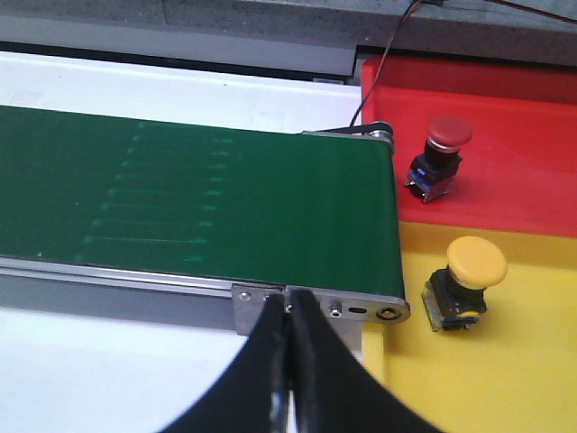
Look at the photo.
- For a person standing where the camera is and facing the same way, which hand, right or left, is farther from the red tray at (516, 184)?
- Left
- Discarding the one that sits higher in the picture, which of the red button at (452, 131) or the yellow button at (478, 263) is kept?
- The yellow button
